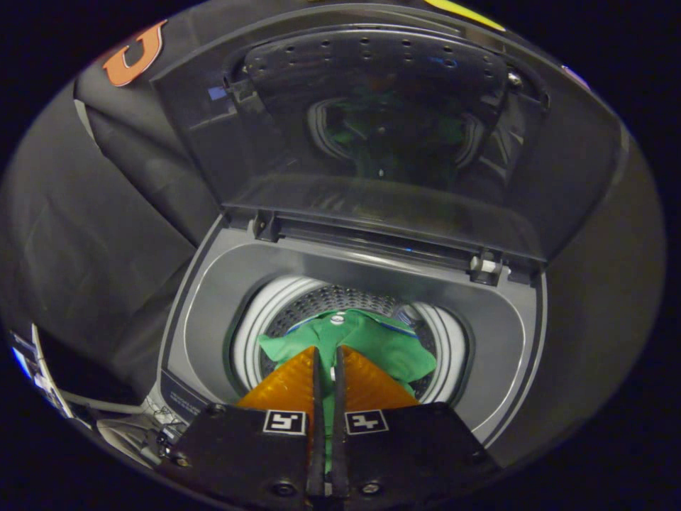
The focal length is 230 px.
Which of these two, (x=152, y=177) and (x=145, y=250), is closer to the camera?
(x=152, y=177)

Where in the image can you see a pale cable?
[98, 404]

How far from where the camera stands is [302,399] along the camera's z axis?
3.28 inches

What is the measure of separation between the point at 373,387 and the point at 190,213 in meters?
0.878

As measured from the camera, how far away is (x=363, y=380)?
0.335 ft

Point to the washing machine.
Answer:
(508, 334)

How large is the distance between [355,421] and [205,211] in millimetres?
876

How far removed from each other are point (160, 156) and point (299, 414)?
2.601 ft

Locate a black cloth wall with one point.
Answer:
(84,233)

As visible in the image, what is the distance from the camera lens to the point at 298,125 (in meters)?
0.133

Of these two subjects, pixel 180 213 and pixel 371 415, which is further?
pixel 180 213

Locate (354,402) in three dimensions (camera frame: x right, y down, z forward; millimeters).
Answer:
(7, 76, 82)

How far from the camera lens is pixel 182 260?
82.5 centimetres

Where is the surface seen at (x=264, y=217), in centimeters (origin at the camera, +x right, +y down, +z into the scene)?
(-7.1, -4.1, 20.5)

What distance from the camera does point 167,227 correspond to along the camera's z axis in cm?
68.7

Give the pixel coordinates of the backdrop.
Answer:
(609, 284)

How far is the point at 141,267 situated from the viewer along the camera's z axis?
2.163 feet

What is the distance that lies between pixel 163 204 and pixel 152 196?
6.0cm

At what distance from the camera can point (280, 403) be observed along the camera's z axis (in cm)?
7.9

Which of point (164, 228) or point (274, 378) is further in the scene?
point (164, 228)

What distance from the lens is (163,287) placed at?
79.6cm
